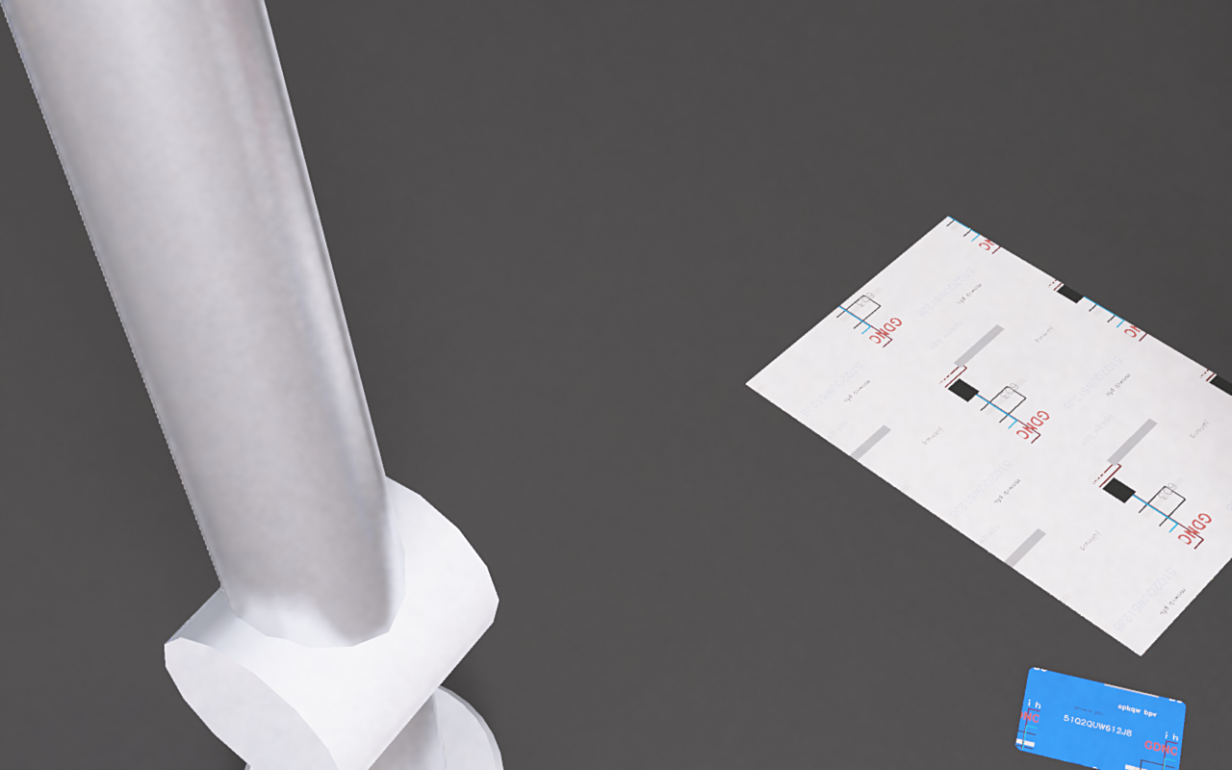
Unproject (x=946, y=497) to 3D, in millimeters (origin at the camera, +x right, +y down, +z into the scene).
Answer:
(200, 68, 1130)

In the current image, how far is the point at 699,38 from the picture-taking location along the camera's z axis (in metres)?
1.422

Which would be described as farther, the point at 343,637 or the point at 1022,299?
the point at 1022,299

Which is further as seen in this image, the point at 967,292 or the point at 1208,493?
the point at 967,292

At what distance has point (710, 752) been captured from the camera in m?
1.019

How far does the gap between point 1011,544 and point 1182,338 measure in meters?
0.210

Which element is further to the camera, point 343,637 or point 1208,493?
point 1208,493

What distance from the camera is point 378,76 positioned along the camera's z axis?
1401 mm

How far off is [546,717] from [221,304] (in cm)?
44.5

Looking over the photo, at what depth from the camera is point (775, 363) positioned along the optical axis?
120.4 centimetres

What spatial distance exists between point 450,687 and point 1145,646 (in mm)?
393

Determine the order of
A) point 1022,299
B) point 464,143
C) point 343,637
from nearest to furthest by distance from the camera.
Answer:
point 343,637 < point 1022,299 < point 464,143

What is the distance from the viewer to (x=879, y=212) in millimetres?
1293

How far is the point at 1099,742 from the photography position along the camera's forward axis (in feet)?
3.336

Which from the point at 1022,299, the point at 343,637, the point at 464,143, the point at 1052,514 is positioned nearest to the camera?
the point at 343,637

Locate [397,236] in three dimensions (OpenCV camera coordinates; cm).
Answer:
(-15.1, -10.2, 128.8)

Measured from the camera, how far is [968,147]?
1.335m

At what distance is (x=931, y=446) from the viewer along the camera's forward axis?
1156 mm

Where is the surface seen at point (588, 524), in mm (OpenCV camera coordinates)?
(-16, 83, 1123)

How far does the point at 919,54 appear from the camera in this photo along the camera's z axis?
4.606 feet

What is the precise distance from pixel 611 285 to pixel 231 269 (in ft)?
2.032

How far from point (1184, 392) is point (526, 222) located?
1.479 feet

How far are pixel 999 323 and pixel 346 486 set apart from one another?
597mm
